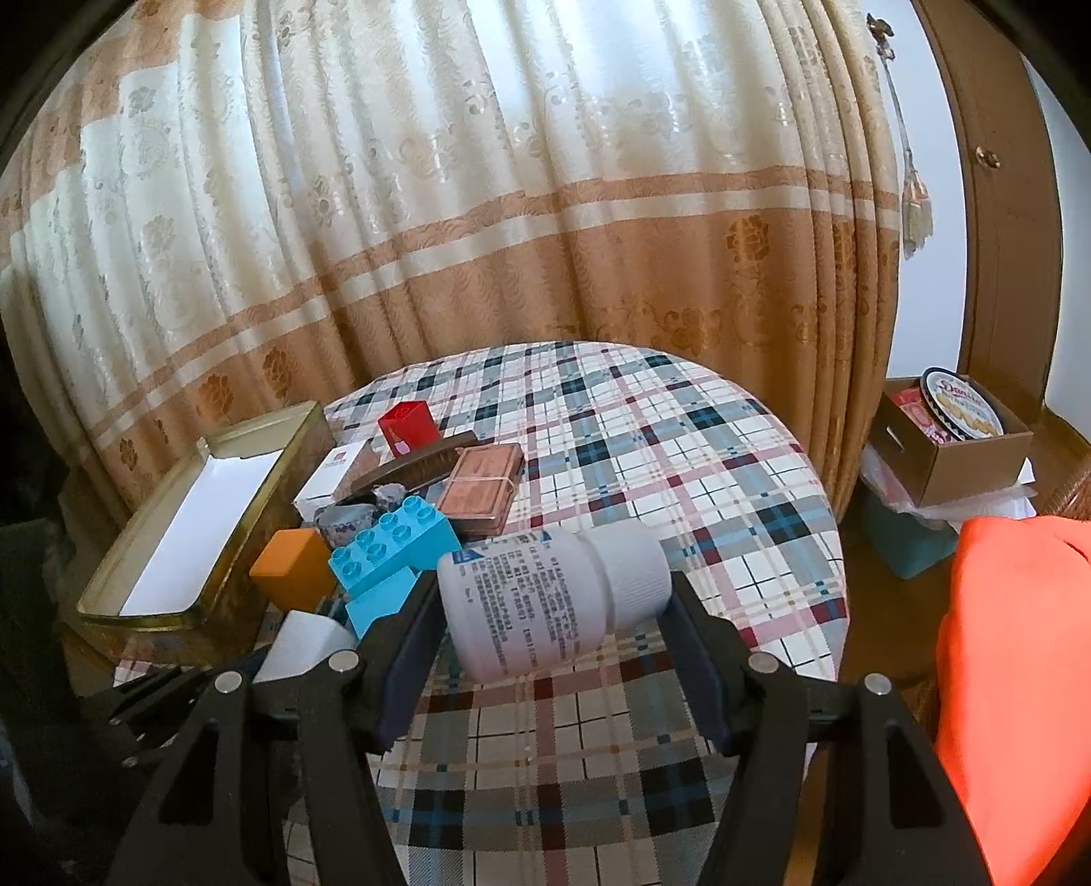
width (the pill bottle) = 3.4 centimetres
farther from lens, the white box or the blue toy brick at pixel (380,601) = The white box
